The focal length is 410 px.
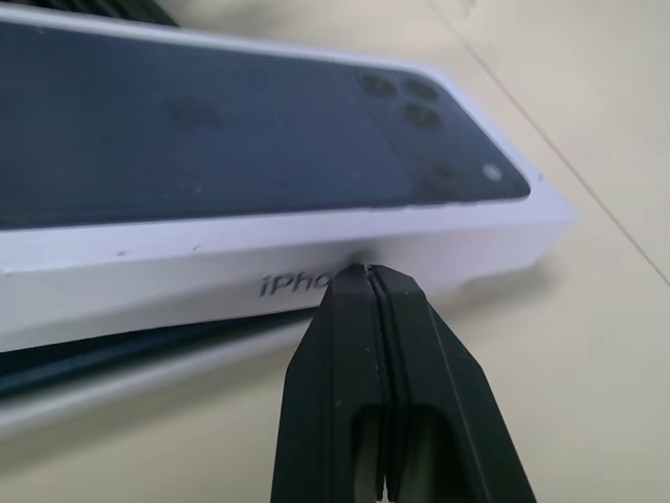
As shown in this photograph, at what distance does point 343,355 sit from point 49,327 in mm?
58

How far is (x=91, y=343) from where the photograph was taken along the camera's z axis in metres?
0.094

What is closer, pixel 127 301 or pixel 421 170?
pixel 127 301

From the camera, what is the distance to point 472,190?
122 mm

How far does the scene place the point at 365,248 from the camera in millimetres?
96

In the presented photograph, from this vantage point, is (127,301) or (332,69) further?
(332,69)

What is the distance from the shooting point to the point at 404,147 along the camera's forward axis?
0.413 ft

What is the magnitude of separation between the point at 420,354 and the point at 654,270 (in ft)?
0.649

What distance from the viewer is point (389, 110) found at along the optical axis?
13.7 centimetres

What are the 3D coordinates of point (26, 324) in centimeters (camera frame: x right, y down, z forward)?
(-5.6, 1.4, 7.6)

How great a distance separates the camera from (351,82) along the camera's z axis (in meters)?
0.142

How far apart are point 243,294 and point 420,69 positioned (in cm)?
12.6

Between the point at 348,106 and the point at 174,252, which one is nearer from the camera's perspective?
the point at 174,252

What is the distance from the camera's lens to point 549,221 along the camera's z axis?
123mm

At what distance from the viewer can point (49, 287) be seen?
0.072 meters

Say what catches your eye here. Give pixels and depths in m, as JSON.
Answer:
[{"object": "white box", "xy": [115, 296], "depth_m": 0.080}]

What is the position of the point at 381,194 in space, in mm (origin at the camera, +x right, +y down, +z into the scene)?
(13, -14, 106)

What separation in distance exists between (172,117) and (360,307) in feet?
0.212
